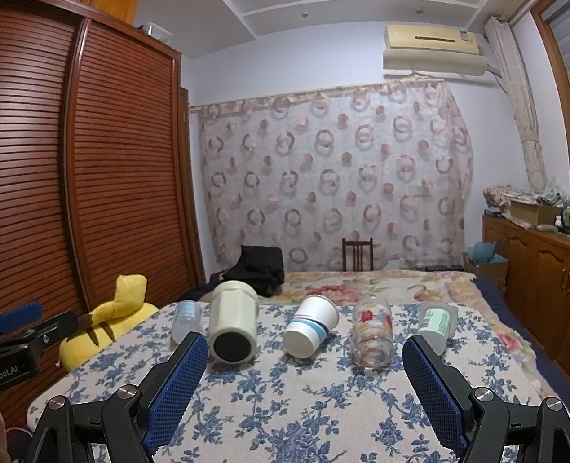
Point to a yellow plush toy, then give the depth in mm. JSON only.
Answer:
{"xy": [108, 317], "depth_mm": 682}

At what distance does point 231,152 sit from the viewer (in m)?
2.31

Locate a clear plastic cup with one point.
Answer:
(185, 320)

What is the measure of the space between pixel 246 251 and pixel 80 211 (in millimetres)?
928

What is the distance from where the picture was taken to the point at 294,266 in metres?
2.32

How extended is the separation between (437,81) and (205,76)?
2.08 metres

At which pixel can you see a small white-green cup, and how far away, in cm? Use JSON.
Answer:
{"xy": [435, 323], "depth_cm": 32.3}

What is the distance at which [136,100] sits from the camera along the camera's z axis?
3.463ft

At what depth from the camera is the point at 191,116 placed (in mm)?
2353

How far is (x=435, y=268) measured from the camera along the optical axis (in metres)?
1.92

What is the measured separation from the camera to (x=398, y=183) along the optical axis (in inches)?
79.04

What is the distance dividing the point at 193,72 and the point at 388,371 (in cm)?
289.5

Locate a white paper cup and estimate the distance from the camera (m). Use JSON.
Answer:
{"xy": [311, 326], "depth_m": 0.366}

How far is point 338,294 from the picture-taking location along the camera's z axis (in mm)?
1259

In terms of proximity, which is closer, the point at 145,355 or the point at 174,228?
the point at 145,355

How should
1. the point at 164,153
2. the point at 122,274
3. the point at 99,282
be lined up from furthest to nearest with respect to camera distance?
the point at 164,153 > the point at 122,274 > the point at 99,282

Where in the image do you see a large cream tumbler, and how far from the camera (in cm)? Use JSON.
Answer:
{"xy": [231, 321], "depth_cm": 35.9}

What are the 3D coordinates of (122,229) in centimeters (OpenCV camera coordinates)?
(-67.8, -2.5, 101.2)

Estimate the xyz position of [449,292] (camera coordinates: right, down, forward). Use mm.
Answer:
(742, 263, 1071)

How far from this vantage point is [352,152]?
207.1 cm

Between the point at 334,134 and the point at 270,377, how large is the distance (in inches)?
80.48

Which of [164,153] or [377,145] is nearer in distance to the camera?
[164,153]
